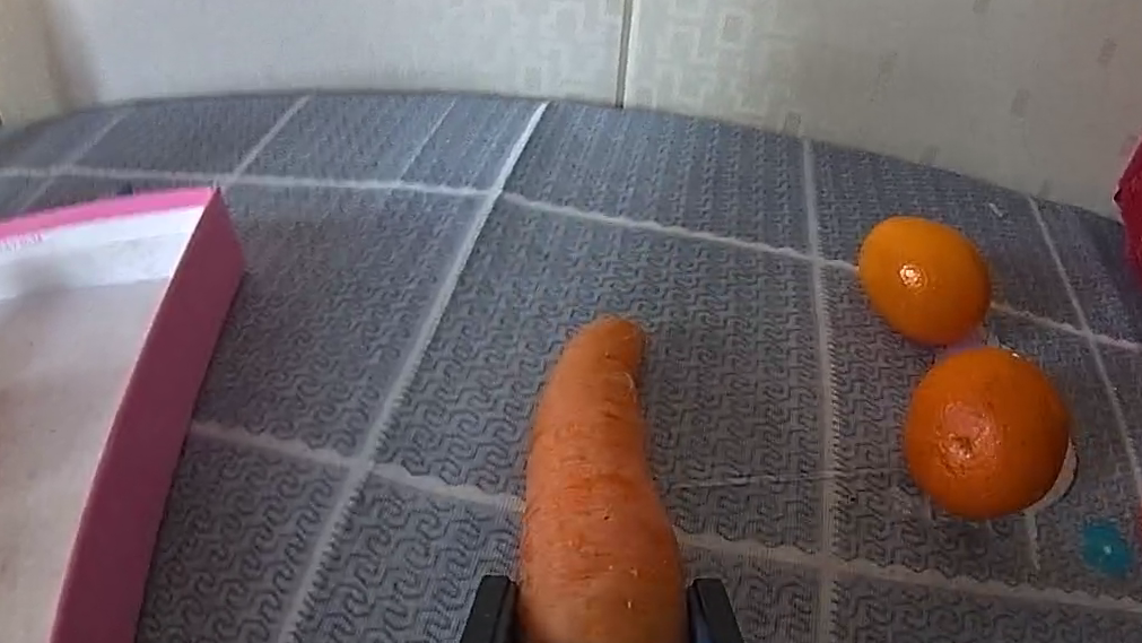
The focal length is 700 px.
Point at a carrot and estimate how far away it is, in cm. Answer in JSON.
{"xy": [606, 634], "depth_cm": 9.9}
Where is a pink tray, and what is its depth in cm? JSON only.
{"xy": [60, 338], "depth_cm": 16.7}
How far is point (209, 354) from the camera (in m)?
0.164
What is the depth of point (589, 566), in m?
0.107
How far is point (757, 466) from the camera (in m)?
0.157
